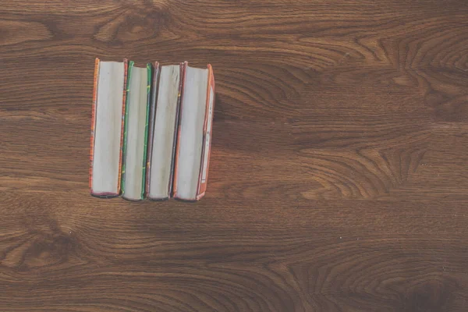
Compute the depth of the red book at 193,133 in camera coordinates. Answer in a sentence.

In camera coordinates, the red book at 193,133 has a depth of 72.9 centimetres.

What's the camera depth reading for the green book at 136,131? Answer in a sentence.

From the look of it, the green book at 136,131 is 71.8 centimetres from the camera.

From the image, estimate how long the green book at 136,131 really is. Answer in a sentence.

The actual length of the green book at 136,131 is close to 20.2 centimetres.

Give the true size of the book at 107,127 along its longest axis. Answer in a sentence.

The longest visible dimension of the book at 107,127 is 20.4 centimetres.

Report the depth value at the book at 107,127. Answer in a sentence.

The camera sees the book at 107,127 at a depth of 71.7 centimetres.

